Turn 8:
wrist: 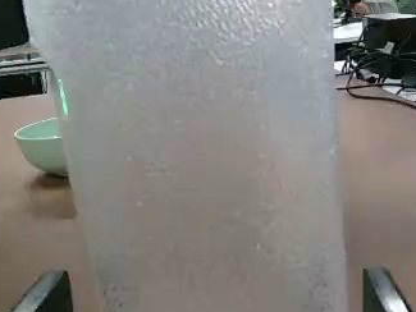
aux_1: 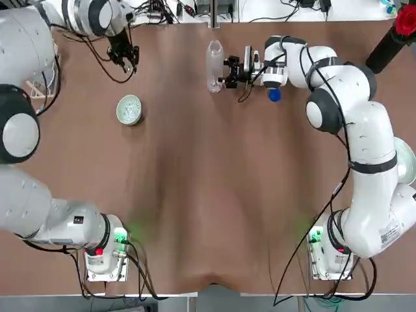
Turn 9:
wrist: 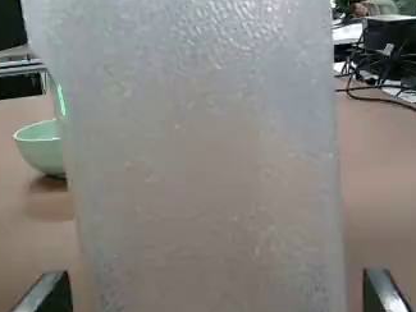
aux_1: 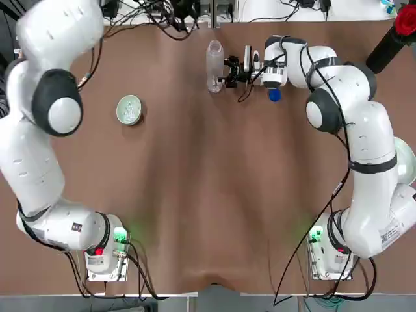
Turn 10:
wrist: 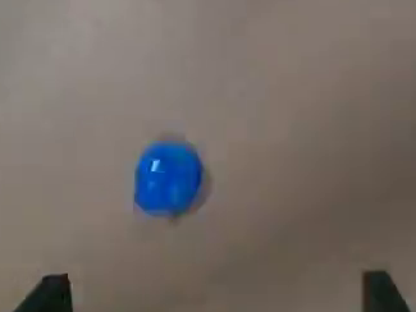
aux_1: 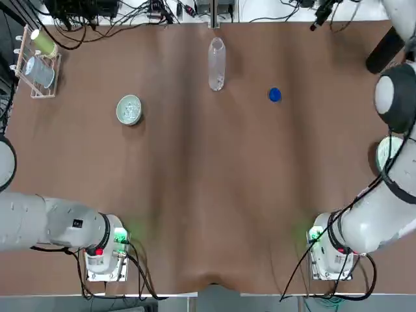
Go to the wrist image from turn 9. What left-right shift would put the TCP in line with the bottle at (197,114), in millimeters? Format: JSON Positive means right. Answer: {"right_mm": -4}
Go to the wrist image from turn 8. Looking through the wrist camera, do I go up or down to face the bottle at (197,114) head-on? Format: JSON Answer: {"result": "up"}
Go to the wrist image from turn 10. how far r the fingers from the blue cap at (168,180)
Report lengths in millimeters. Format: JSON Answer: {"result_mm": 291}
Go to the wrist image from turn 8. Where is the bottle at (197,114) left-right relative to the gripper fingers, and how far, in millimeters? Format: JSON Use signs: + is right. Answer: {"right_mm": -4}
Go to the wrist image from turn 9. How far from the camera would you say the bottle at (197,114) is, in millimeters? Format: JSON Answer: {"result_mm": 119}
